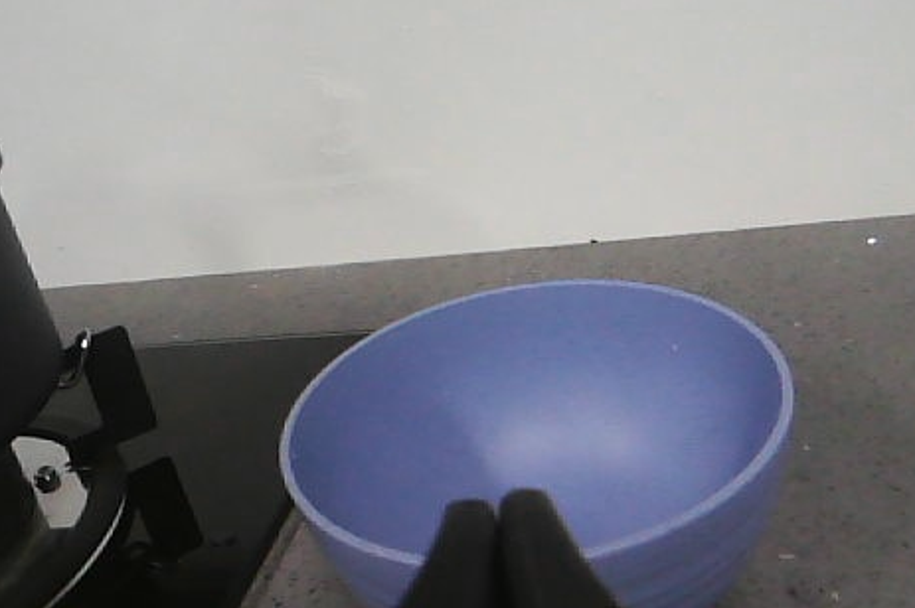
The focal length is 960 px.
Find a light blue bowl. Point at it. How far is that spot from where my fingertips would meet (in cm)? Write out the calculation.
Where the fingertips would meet: at (507, 567), depth ≈ 11.7 cm
Light blue bowl: at (627, 399), depth ≈ 34.1 cm
Ahead = object depth − fingertip depth = 34.1 − 11.7 = 22.4 cm
Right of the fingertips ≈ 4.4 cm
Down from the fingertips ≈ 0.2 cm
Distance = √(ahead² + right² + down²) = √(22.4² + 4.4² + 0.2²) = 22.8 cm
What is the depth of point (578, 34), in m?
0.525
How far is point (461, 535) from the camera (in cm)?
10.0
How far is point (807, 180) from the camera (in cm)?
54.1
